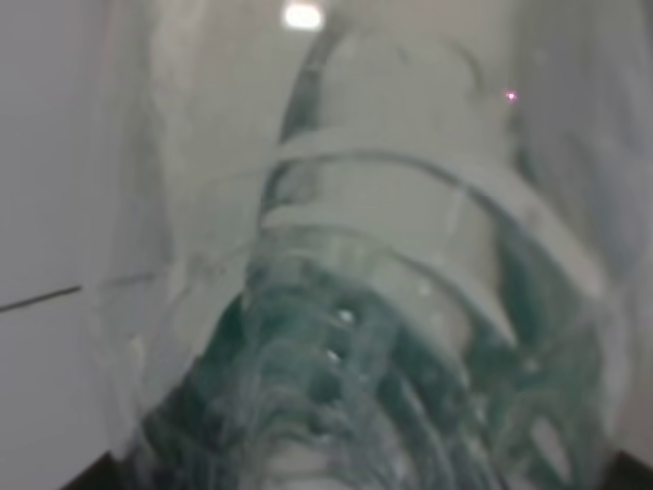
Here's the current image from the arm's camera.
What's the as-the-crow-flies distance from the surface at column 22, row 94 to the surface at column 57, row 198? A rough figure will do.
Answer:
Approx. 0.08 m.
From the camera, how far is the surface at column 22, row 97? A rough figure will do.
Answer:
Approx. 0.43 m.
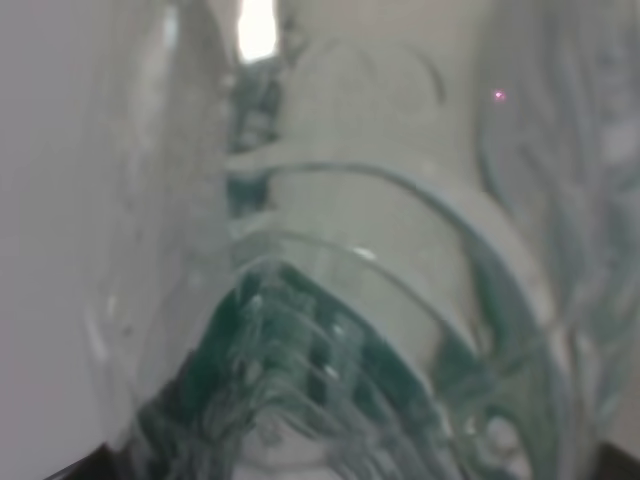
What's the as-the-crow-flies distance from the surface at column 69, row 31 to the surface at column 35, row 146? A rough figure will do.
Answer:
Approx. 0.08 m.
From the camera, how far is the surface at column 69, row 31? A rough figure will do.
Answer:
Approx. 0.39 m.
